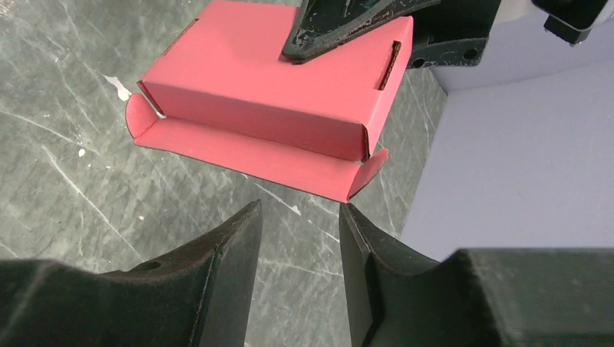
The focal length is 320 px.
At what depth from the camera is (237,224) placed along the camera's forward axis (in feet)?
0.373

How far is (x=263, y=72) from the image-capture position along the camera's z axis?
153 mm

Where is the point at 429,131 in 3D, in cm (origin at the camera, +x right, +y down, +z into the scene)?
(29.1, -10.0, 78.3)

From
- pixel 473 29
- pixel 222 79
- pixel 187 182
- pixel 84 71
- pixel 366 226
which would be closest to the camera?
pixel 366 226

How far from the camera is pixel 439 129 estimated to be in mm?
814

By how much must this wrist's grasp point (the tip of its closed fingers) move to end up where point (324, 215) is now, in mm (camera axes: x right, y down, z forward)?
(26, 58, 408)

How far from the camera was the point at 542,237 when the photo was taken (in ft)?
1.719

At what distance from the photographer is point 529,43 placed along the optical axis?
0.659 metres

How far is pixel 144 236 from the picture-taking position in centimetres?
37.3

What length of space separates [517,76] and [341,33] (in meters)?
0.769

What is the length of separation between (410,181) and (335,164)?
62.1 centimetres

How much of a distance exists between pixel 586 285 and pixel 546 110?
786 millimetres

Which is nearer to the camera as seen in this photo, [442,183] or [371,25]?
[371,25]

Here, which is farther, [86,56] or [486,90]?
[486,90]

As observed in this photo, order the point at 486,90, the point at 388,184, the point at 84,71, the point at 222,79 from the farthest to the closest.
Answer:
the point at 486,90, the point at 388,184, the point at 84,71, the point at 222,79

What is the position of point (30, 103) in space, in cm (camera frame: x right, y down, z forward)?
(-28.2, -6.8, 31.1)

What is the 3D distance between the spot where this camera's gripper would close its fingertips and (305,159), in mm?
25

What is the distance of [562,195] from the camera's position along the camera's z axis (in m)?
0.541

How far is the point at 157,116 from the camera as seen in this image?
0.595 feet

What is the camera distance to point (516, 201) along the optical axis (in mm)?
586

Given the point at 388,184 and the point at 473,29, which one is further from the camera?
the point at 388,184

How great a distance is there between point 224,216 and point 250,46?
0.314 meters

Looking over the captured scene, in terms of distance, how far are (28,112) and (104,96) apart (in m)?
0.069

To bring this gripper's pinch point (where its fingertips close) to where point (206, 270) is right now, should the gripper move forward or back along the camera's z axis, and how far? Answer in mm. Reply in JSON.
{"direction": "back", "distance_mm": 74}

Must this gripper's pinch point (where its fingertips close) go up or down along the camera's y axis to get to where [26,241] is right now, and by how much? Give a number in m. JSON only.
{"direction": "down", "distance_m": 0.050}

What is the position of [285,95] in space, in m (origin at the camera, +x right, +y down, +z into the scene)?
(-0.012, -0.035, 0.142)

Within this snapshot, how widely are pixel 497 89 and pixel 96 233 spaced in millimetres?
860
